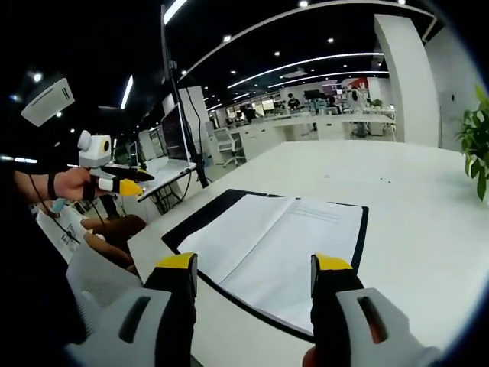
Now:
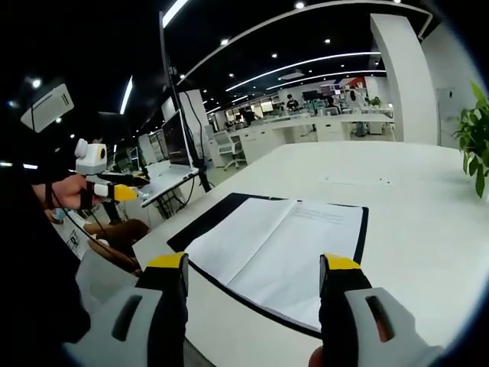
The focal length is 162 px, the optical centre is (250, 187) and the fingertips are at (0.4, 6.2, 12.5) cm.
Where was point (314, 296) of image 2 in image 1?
[307, 297]
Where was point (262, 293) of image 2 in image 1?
[256, 293]
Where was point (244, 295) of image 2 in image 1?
[236, 295]
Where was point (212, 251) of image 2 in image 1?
[208, 248]
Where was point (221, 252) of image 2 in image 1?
[216, 249]
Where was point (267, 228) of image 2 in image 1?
[263, 225]
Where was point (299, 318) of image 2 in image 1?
[291, 321]
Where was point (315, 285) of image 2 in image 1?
[311, 286]
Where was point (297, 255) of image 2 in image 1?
[294, 254]
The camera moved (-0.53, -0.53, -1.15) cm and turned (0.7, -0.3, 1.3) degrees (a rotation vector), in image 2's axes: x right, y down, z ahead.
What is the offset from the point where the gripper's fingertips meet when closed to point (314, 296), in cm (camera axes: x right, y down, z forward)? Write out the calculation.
In image 1: (307, 297)
Lens distortion: too large to triangulate
Depth by eye ≈ 18.6 cm
Right of the camera ≈ 9.3 cm
Down from the camera ≈ 16.1 cm
From the fingertips = (right, down, depth) - fingertips = (9.3, 16.1, 18.6) - (0.4, 6.2, 12.5) = (8.9, 9.9, 6.1) cm
Between the fingers? no
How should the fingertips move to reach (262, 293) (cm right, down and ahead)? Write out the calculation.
In image 1: (256, 293)
Lens distortion: too large to triangulate
Depth by eye ≈ 22.1 cm
Right of the camera ≈ 1.9 cm
Down from the camera ≈ 17.1 cm
From the fingertips = (right, down, depth) - fingertips = (1.9, 17.1, 22.1) - (0.4, 6.2, 12.5) = (1.5, 10.9, 9.6) cm
Between the fingers? no
